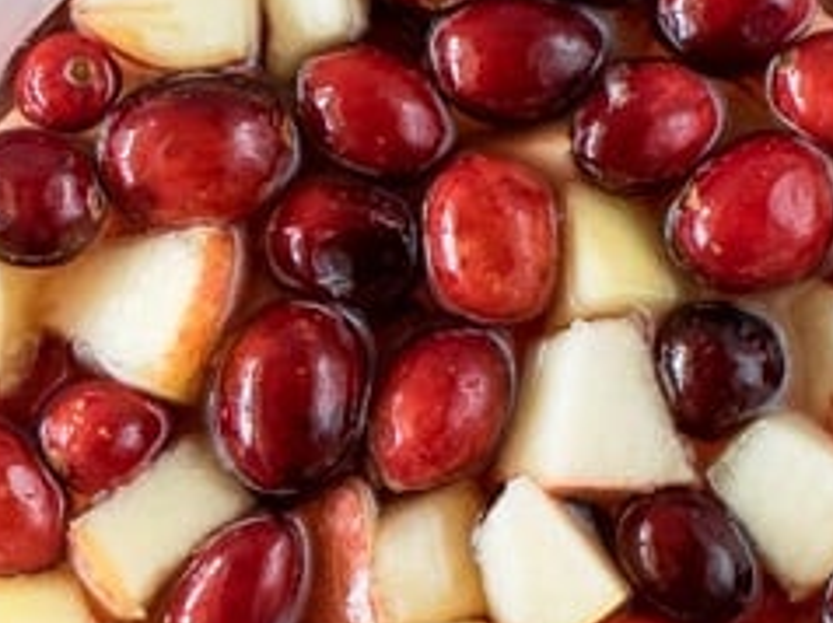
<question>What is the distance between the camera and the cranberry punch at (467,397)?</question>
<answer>The camera is 21.7 inches from the cranberry punch at (467,397).</answer>
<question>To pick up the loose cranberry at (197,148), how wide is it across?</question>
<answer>Around 0.7 inches across.</answer>
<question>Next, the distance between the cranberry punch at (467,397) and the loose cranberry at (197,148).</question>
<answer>Around 1.7 inches, point to point.</answer>
